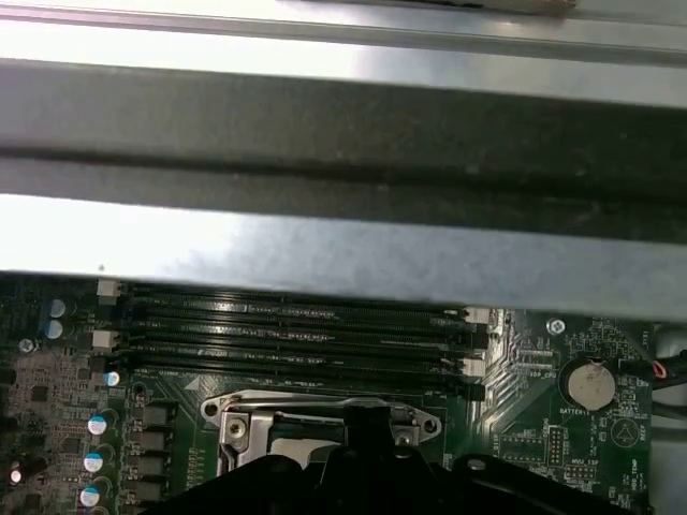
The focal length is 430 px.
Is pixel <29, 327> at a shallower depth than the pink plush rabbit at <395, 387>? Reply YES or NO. Not in this picture.
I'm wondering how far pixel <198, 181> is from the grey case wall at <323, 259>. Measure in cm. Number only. 1.3
